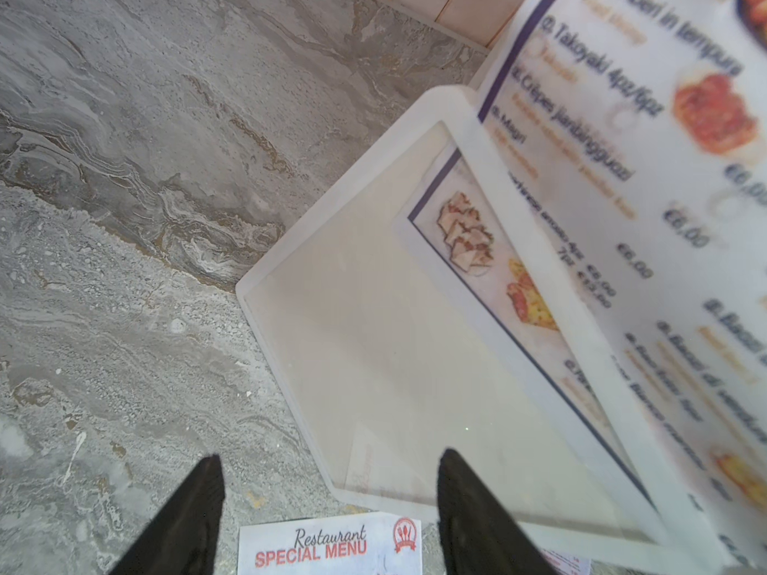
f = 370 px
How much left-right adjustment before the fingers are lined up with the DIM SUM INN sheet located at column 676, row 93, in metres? It's 0.081 metres right.
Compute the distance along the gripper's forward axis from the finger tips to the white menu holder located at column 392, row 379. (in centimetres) Around 7.8 centimetres to go.
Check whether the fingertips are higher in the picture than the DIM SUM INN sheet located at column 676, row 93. Nope.
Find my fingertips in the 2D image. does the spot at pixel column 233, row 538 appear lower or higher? In the 2D image, the spot at pixel column 233, row 538 appears lower than the fingertips.
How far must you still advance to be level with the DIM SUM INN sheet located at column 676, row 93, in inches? Approximately 1.2 inches.
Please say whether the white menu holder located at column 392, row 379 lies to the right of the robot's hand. yep
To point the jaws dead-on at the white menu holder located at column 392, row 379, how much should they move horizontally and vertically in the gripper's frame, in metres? Go 0.031 metres right and 0.048 metres down.
